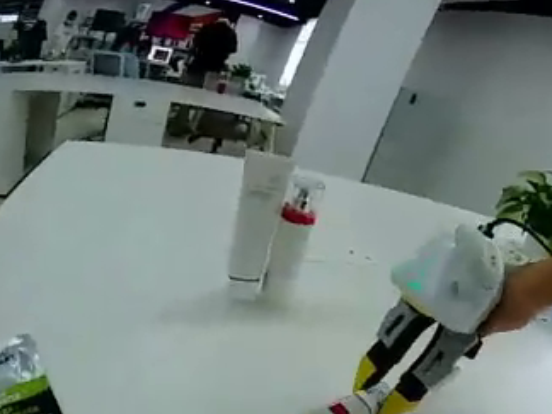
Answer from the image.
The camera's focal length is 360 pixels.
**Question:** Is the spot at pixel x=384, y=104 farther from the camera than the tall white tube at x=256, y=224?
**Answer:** yep

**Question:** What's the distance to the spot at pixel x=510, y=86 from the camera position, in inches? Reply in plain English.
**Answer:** The spot at pixel x=510, y=86 sits 96in from the camera.

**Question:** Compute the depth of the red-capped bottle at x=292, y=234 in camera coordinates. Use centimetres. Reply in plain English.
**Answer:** The distance between the lens and the red-capped bottle at x=292, y=234 is 41cm.

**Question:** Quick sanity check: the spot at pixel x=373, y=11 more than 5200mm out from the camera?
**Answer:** nope

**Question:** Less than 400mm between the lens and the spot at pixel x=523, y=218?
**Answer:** nope

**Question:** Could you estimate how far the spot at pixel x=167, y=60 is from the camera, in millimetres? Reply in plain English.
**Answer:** Relative to the camera, the spot at pixel x=167, y=60 sits at a depth of 4466mm.

